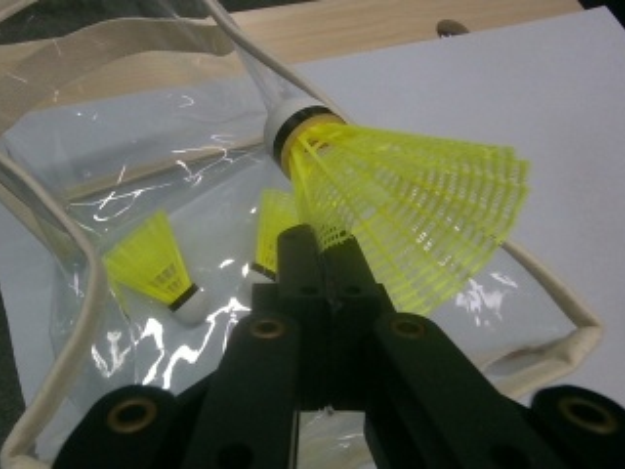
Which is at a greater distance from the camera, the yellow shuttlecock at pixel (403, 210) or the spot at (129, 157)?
The spot at (129, 157)
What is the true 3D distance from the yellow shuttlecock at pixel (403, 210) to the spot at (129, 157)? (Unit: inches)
Approximately 12 inches
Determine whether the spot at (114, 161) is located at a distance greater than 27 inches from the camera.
No
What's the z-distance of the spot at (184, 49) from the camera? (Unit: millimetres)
Approximately 258 millimetres
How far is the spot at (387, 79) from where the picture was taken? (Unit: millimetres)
Approximately 465 millimetres
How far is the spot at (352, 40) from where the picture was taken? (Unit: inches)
Approximately 20 inches
